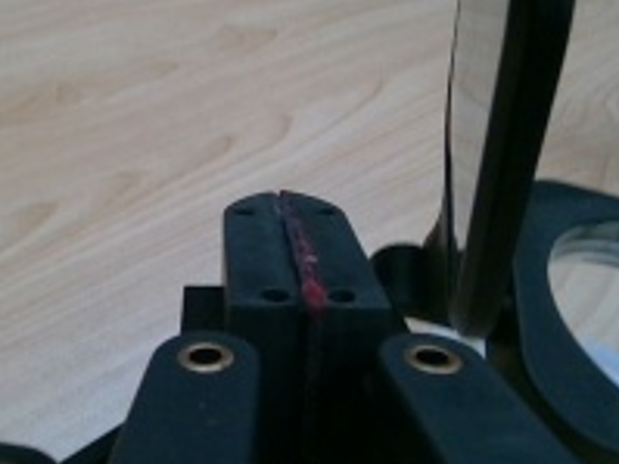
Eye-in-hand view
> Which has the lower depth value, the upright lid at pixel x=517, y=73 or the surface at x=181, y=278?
upright lid at pixel x=517, y=73
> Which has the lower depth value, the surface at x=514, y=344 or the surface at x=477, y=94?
surface at x=477, y=94
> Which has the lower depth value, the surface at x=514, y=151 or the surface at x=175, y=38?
surface at x=514, y=151
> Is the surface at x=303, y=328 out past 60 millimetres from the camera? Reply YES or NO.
YES.
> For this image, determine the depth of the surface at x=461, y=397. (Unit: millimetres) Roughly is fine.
69
